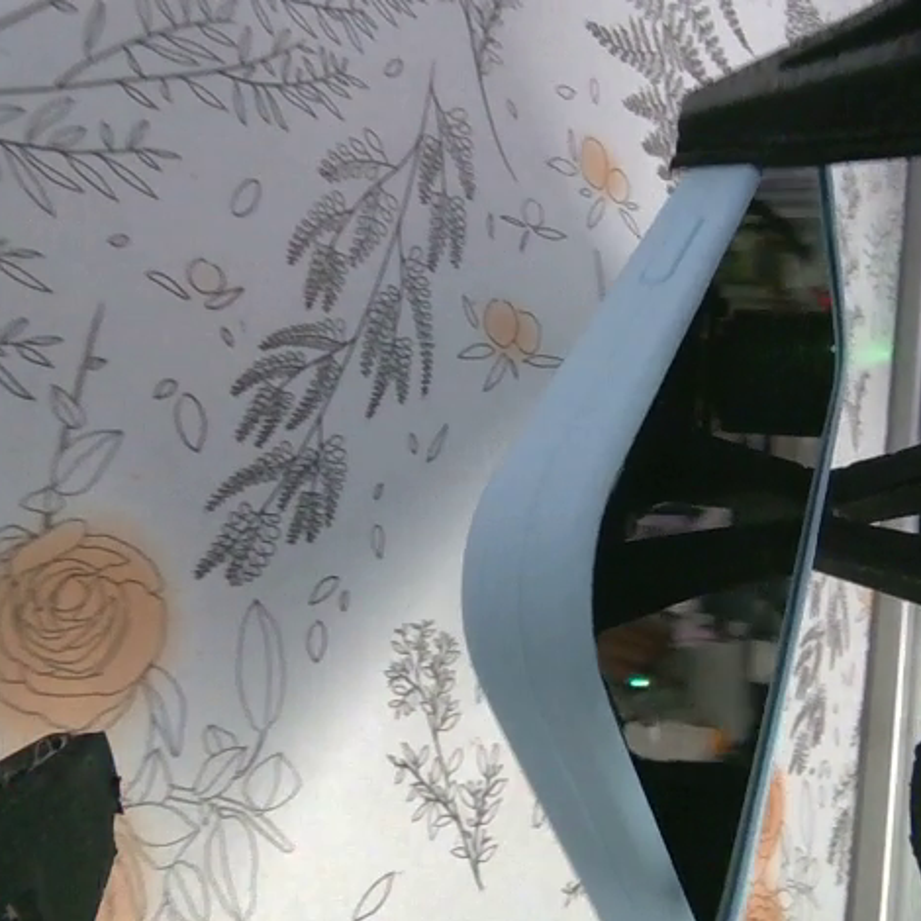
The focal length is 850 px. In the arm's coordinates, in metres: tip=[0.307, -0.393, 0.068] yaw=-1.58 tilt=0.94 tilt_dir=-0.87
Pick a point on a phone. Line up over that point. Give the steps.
Phone: pixel (698, 377)
Going straight down, the gripper lands at: (507, 774)
Offset right in the image ≈ 0.020 m
Offset up in the image ≈ 0.046 m
Image right, in the arm's axes = (cos(yaw), sin(yaw)) = (cos(-1.58), sin(-1.58)) = (-0.009, -1.000)
Image up, in the arm's axes = (-sin(yaw), cos(yaw)) = (1.000, -0.009)
Move = offset right * image right + offset up * image up = 0.020 * (-0.009, -1.000) + 0.046 * (1.000, -0.009) = (0.046, -0.020) m
New position = tip + move = (0.307, -0.393) + (0.046, -0.020) = (0.353, -0.413) m
Distance to move = sqrt(0.046^2 + (-0.020)^2) = 0.050 m
Lined up before the move (within 0.02 m)? 0.050 >= 0.02, so no
